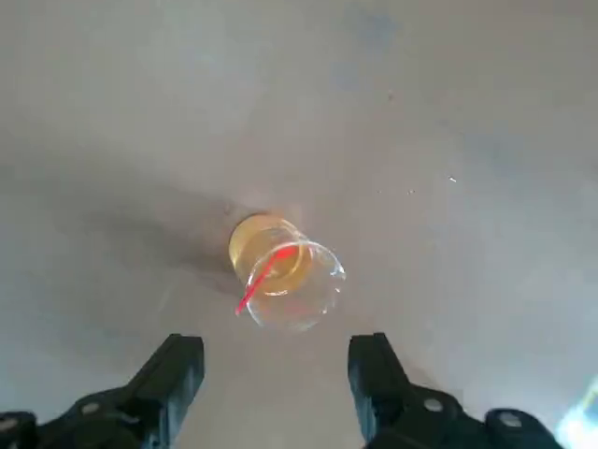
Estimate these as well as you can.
1. What distance is the measuring cup near (x=285, y=272) from the camera at?
I'd say 354 millimeters.
2. How far away does point (x=141, y=106) sit from the point where this was shot?
About 289 millimeters from the camera.
3. Report the depth value at point (x=512, y=131).
Point (x=512, y=131) sits about 425 millimeters away.
4. Depth reading at point (x=242, y=292)?
Roughly 369 millimeters.
5. What's the camera depth reading for point (x=172, y=90)?
Somewhere near 294 millimeters.
6. Range to point (x=63, y=169)?
About 284 millimeters.
7. What distance is point (x=286, y=91) from the camera at?
Point (x=286, y=91) sits about 324 millimeters away.
